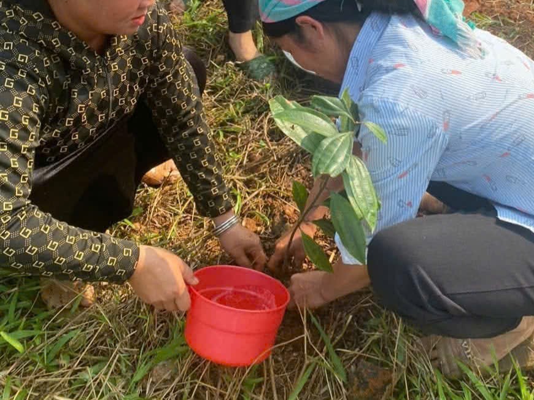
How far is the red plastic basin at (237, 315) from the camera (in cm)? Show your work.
Edge pixels: (186, 315), (284, 315)
Physical span ≈ 20.9 cm
Span in pixels = 284 − 186 = 98 px
Focal length ≈ 680 px
Depth = focal length × physical span / span in pixels = 680 × 20.9 / 98 = 145.0 cm
